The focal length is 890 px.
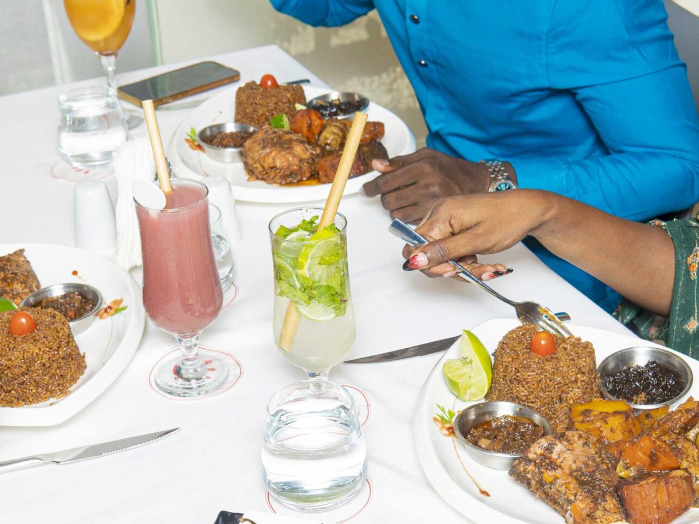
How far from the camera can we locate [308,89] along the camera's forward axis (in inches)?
84.5

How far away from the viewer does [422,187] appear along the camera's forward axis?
1596 millimetres

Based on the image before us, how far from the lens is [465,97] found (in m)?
2.07

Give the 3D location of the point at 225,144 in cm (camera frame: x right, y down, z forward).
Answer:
(-26, -25, 188)

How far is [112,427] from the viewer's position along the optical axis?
113 cm

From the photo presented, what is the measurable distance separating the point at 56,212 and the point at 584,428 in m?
1.12

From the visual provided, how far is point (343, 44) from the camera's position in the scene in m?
3.70

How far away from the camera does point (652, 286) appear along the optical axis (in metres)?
1.50

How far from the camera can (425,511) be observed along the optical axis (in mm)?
977

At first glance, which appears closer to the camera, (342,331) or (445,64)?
(342,331)

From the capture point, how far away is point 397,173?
5.29 ft

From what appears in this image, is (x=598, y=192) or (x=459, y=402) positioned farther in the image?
(x=598, y=192)

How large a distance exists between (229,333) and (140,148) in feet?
1.32

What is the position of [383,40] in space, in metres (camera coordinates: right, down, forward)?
(0.14, -0.94, 3.75)

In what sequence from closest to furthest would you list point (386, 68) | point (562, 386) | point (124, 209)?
point (562, 386) < point (124, 209) < point (386, 68)

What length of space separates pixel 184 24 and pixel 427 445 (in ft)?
9.07

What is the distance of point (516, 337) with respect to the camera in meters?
1.14

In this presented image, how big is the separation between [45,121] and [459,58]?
99cm

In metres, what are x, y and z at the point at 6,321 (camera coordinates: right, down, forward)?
(-0.45, 0.08, 1.15)

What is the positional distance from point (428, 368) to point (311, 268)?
0.89 feet

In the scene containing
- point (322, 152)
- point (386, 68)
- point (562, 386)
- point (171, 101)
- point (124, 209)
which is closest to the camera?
point (562, 386)

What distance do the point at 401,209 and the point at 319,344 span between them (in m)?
0.58

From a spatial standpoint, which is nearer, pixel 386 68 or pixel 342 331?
pixel 342 331
